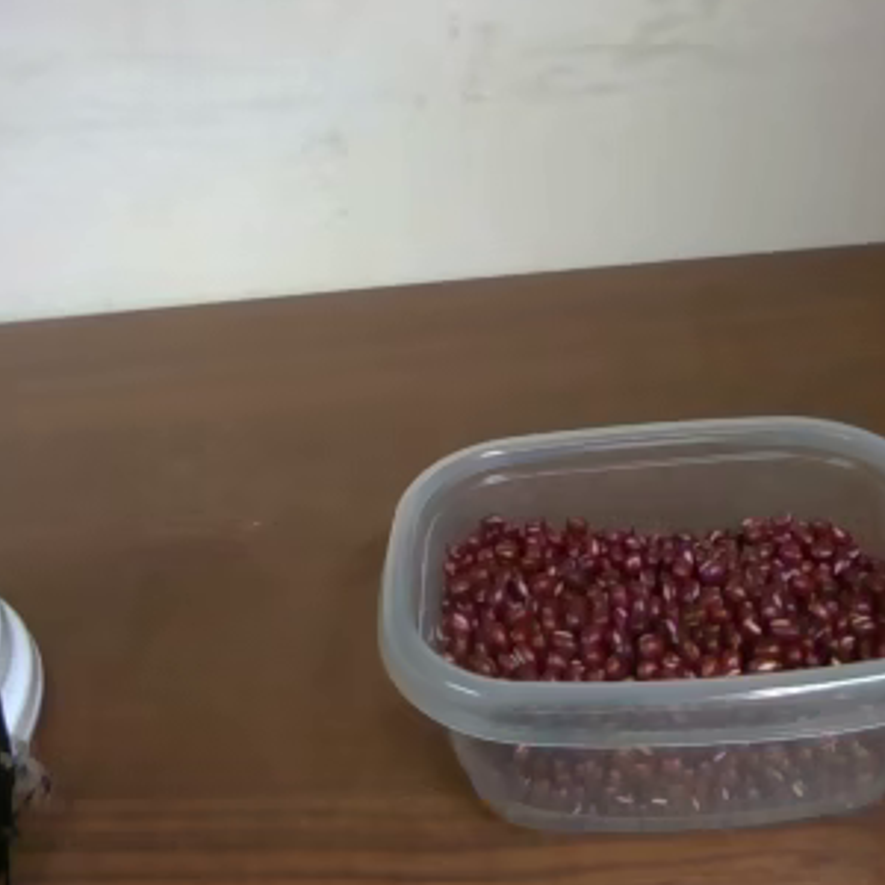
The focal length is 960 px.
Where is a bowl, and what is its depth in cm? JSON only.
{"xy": [747, 738], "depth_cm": 21.5}
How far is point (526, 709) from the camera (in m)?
0.221
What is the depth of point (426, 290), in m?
0.617
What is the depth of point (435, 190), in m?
0.599
